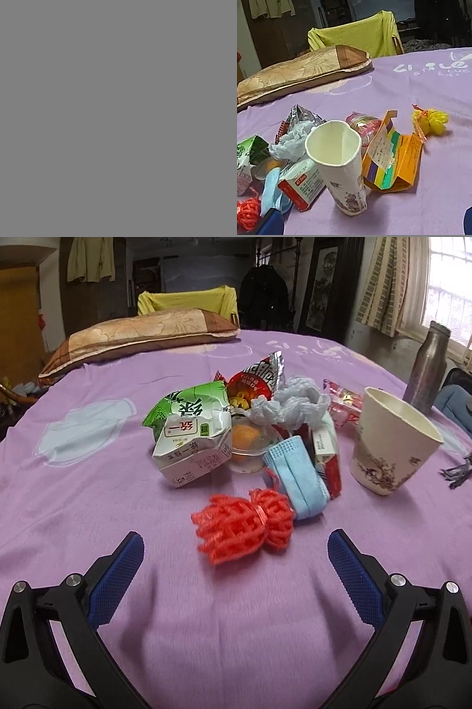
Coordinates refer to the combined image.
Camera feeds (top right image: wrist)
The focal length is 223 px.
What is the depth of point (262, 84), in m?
0.698
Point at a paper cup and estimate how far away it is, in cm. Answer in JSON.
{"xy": [343, 166], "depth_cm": 18.0}
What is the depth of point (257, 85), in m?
0.699
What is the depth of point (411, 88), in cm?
51.1
